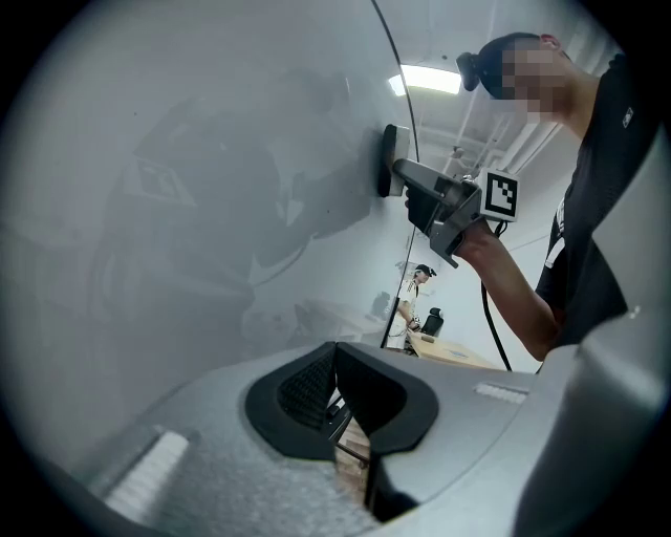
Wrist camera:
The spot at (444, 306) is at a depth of 3.371 metres.
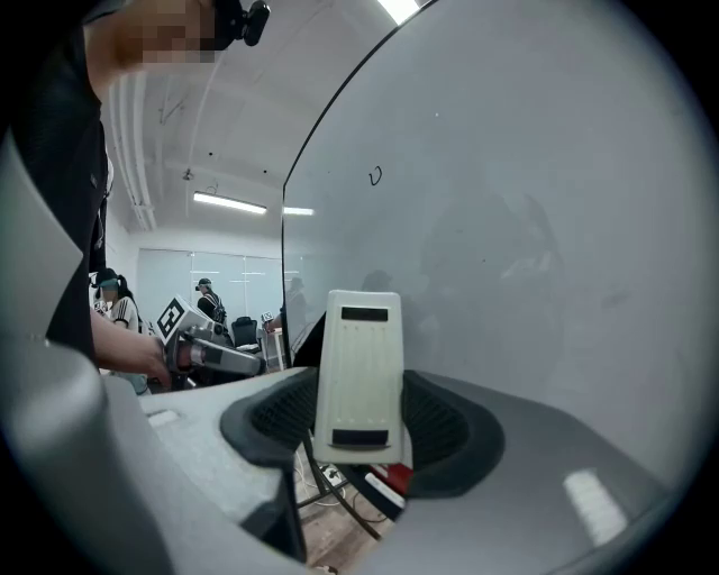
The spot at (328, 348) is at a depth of 0.099 metres.
